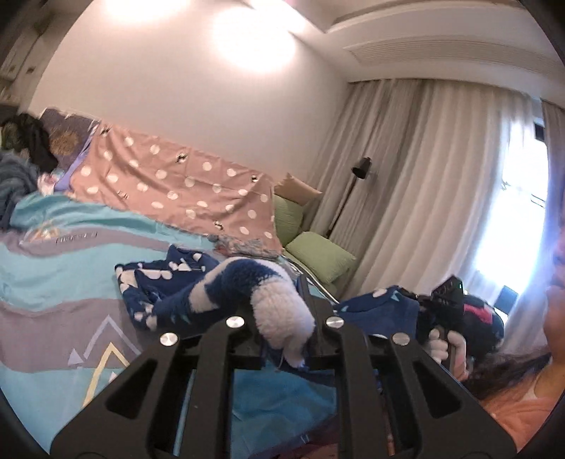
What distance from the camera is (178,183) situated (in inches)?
49.81

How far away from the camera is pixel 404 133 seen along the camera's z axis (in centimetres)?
141.3

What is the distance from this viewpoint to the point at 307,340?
2.95 inches

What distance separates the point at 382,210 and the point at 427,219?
38.0cm

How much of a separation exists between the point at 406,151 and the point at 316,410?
171.7 cm

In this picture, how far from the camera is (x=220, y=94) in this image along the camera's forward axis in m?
1.418

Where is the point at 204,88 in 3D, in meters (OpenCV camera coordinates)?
(-0.581, -1.032, 1.335)

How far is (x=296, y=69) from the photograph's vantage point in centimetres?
164.4

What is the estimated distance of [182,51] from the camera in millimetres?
1117

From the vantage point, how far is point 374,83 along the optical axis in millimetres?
1701

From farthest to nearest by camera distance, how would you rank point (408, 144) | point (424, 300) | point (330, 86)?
point (330, 86), point (408, 144), point (424, 300)

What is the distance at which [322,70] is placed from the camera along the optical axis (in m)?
1.772

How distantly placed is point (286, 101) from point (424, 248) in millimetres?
1644

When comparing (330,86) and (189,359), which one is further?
(330,86)

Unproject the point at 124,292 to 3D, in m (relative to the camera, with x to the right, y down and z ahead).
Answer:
(-0.296, 0.127, 0.315)

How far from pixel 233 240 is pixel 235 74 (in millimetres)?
1414

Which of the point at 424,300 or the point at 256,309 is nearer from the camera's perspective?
the point at 256,309

